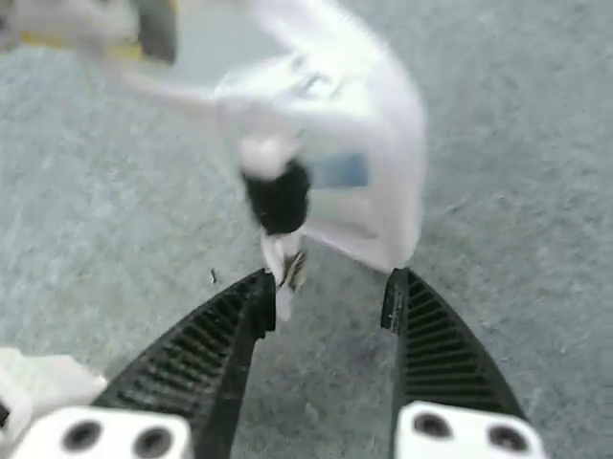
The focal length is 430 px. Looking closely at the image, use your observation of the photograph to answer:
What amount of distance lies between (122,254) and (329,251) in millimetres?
149

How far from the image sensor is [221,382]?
9.3 centimetres

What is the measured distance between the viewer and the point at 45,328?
0.304 metres

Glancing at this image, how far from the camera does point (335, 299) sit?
0.288m

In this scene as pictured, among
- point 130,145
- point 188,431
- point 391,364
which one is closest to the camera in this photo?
point 188,431

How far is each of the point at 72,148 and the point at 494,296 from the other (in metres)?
0.330

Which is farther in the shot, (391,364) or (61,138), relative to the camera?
(61,138)

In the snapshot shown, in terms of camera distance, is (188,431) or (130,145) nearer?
(188,431)

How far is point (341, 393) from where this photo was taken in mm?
272

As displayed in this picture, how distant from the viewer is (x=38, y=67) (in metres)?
0.373

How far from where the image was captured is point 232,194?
1.047 feet

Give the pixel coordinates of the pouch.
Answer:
[354,142]

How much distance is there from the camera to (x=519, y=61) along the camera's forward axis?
0.326 m

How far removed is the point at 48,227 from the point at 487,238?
12.40 inches

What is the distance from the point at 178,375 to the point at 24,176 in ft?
1.056

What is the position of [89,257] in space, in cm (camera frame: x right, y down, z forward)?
(-15.3, 2.4, 31.5)

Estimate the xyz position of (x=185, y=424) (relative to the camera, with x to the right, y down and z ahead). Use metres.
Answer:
(-0.021, 0.036, 0.078)

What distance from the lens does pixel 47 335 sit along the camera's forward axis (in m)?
0.302
